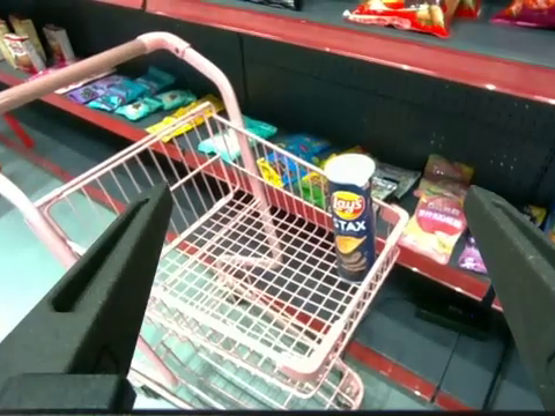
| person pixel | not in frame |
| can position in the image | (349, 232) |
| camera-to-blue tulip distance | not in frame |
